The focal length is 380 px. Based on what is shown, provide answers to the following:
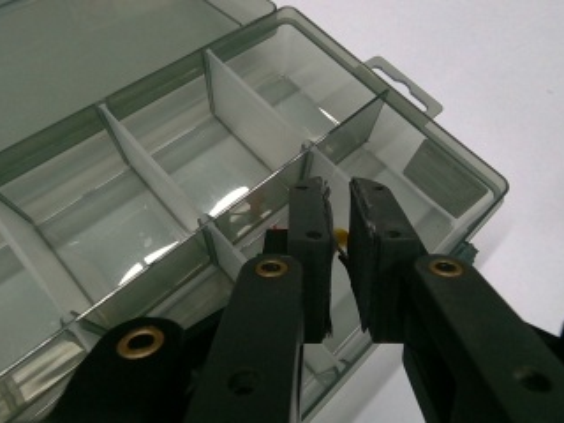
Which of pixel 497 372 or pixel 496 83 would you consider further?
pixel 496 83

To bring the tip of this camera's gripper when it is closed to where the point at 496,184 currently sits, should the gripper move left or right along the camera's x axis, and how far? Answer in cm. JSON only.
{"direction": "right", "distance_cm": 6.6}

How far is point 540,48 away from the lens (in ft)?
0.801

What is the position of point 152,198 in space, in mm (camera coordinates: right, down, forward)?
(-57, -6, 176)

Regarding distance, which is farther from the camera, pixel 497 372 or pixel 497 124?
pixel 497 124

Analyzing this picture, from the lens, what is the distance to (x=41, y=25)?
21.2cm

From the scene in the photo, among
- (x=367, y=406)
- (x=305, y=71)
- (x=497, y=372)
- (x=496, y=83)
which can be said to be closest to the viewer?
(x=497, y=372)

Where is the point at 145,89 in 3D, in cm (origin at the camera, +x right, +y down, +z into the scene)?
(-5.5, -4.9, 15.9)

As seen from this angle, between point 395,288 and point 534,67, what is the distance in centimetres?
24.8

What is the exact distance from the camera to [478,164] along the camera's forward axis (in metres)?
0.149

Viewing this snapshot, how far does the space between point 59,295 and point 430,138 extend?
14.8 centimetres

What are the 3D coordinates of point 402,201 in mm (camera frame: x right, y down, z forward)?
(59, -5, 183)

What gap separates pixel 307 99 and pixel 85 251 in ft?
0.429

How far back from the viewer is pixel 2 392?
0.115 meters

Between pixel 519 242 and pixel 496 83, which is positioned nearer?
pixel 519 242

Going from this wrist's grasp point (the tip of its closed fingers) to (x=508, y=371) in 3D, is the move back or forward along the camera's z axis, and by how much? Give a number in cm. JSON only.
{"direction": "back", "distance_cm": 7.1}

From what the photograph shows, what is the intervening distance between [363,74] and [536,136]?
120 millimetres

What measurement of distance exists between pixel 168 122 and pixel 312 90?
76 mm

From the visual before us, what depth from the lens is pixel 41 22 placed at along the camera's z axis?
8.36 inches

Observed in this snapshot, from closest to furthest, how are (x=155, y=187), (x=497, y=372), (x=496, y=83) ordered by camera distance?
(x=497, y=372) < (x=155, y=187) < (x=496, y=83)

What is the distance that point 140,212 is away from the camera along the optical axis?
173 millimetres

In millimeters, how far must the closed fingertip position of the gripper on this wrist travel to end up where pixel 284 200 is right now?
63

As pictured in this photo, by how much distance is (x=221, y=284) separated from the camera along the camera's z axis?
0.527ft

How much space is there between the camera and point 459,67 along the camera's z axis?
230 millimetres

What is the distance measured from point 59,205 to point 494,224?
7.95 inches

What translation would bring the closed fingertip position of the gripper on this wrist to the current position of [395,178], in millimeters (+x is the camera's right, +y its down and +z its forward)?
(39, -18, 78)

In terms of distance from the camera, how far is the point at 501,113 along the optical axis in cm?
21.6
